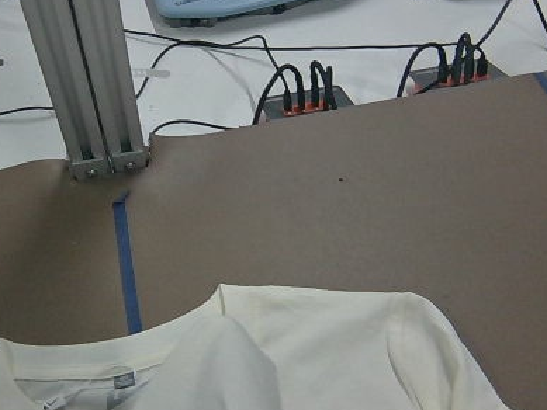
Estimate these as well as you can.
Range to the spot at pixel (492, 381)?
approximately 39 centimeters
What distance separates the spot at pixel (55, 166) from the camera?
approximately 48 centimeters
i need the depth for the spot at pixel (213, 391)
approximately 38 centimeters
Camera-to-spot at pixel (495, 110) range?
approximately 53 centimeters
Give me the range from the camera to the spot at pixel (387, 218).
approximately 46 centimeters
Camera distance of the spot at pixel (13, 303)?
approximately 41 centimeters
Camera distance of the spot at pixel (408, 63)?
approximately 65 centimeters
